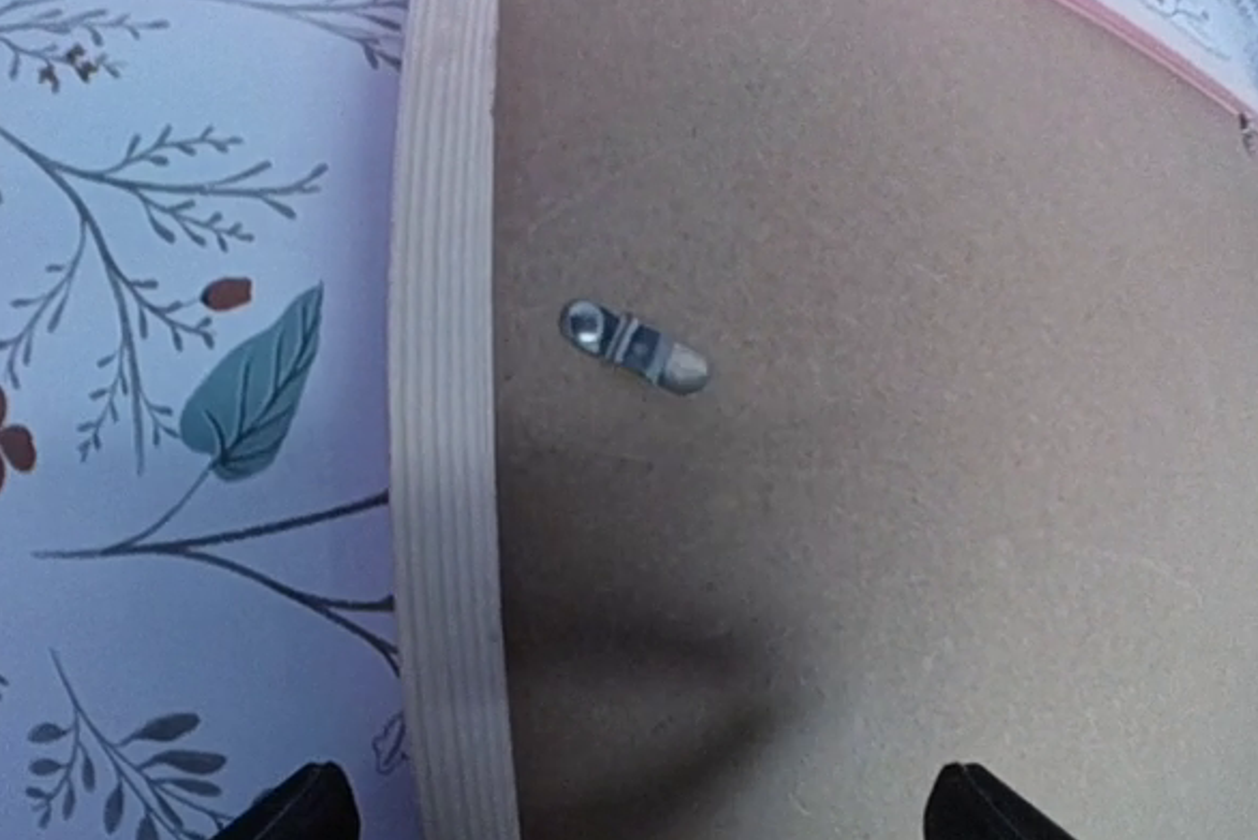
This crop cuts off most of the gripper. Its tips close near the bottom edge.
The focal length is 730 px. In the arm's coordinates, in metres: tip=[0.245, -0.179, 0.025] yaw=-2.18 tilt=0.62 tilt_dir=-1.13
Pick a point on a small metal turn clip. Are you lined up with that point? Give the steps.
Small metal turn clip: pixel (634, 346)
Going straight down, the gripper lands at: (597, 764)
Error right in the picture: about 0.005 m
Error up in the picture: about 0.069 m
Picture right, in the arm's axes = (cos(yaw), sin(yaw)) = (cos(-2.18), sin(-2.18)) = (-0.572, -0.820)
Picture up, in the arm's axes = (-sin(yaw), cos(yaw)) = (0.820, -0.572)
Move = error right * picture right + error up * picture up = 0.005 * (-0.572, -0.820) + 0.069 * (0.820, -0.572) = (0.054, -0.044) m
Goal = tip + move = (0.245, -0.179) + (0.054, -0.044) = (0.299, -0.223) m
Distance to move = sqrt(0.054^2 + (-0.044)^2) = 0.070 m
Lined up (within 0.02 m)? 0.070 >= 0.02, so no
